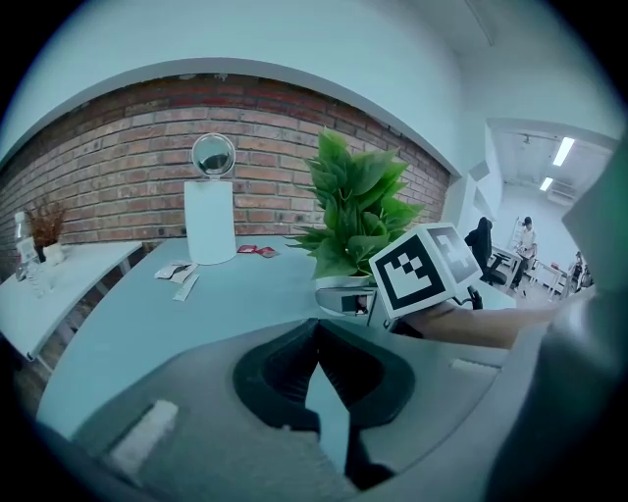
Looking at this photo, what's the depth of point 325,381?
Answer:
0.140 meters
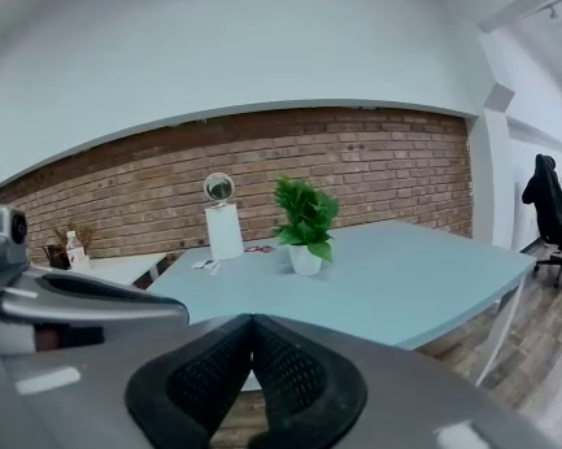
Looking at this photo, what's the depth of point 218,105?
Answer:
0.768 meters
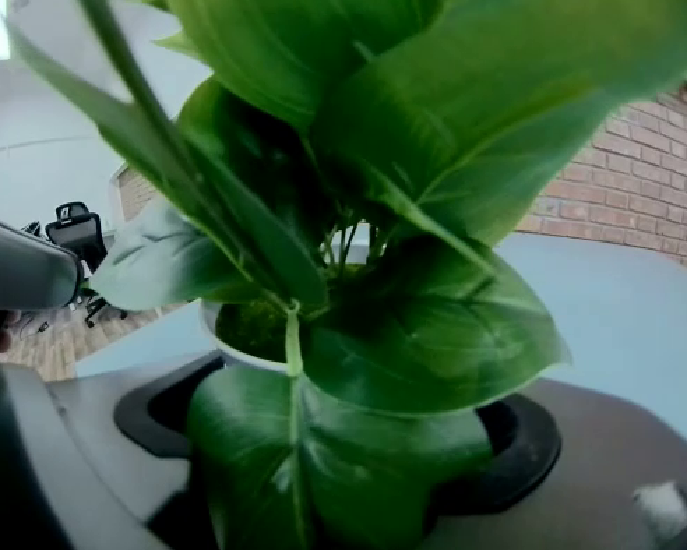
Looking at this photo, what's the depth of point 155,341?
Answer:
0.176 meters
